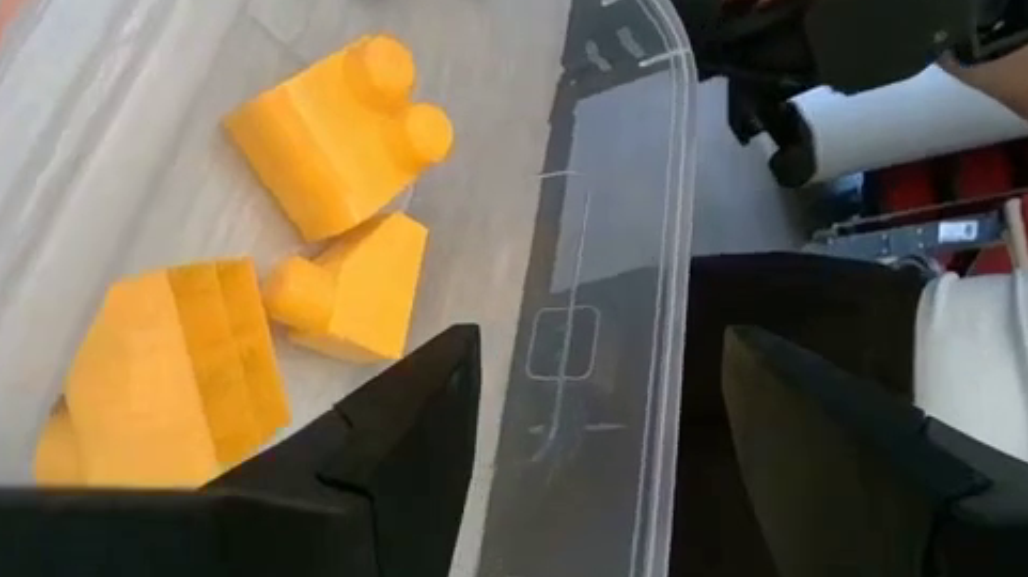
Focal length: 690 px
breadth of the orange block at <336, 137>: 7.0 cm.
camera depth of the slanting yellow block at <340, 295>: 28.1 cm.
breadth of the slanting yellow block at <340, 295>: 6.0 cm.
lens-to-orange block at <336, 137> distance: 28.2 cm.
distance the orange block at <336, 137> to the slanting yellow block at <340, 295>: 6.4 cm.
